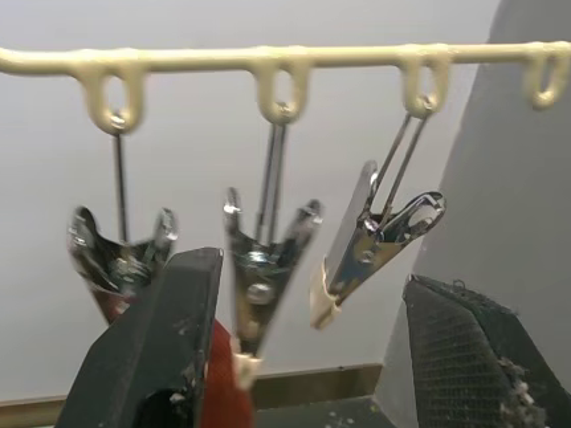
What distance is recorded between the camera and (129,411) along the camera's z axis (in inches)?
2.30

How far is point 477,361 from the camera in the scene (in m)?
0.074

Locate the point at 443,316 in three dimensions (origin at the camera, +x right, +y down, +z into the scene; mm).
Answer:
(27, 18, 89)

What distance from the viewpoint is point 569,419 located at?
0.063 metres

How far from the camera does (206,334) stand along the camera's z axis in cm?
7.1

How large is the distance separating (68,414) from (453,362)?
5.7 cm

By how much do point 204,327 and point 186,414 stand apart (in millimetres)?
13

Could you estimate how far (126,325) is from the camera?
7.2 cm

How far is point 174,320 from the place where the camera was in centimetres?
7.2

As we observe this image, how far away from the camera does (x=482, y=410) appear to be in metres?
0.070

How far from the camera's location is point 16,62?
139mm

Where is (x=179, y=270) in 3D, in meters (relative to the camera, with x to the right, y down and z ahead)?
(-0.017, 0.009, 0.084)

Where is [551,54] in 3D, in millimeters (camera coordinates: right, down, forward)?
(92, -55, 184)

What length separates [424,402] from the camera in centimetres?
9.0
